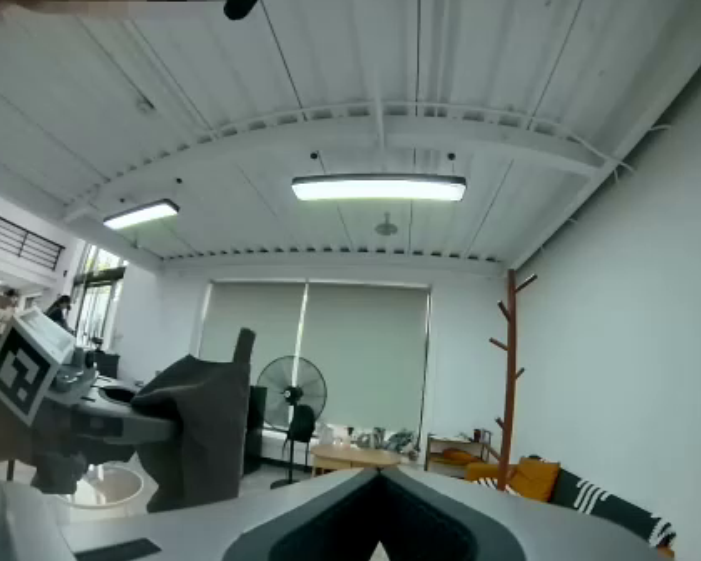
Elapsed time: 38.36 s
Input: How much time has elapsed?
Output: The elapsed time is 38.36 s.
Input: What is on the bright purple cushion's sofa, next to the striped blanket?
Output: The cushion is orange, not purple.
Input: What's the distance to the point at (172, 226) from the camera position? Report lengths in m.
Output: 3.17 m
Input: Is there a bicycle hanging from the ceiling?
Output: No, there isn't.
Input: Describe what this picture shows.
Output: A wide-angle view of a white room with a corrugated ceiling and long lights, showing a standing fan by covered windows, a wooden coat stand, a seat with a striped throw, and dark gripper jaws at the bottom edge.
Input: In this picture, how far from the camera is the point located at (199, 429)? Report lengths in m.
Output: 0.20 m
